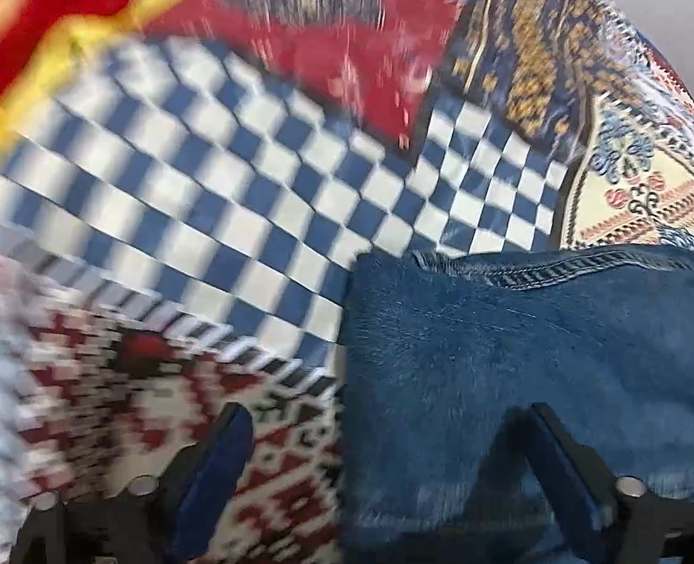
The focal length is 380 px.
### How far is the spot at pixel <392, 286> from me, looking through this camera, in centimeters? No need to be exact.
14 cm

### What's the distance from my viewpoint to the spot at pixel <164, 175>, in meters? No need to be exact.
0.12 m

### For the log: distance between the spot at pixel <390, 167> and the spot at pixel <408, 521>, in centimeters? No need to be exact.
14 cm

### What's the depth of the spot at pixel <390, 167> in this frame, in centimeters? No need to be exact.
16 cm

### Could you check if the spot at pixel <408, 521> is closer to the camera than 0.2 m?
yep

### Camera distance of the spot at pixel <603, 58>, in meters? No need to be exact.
0.24 m

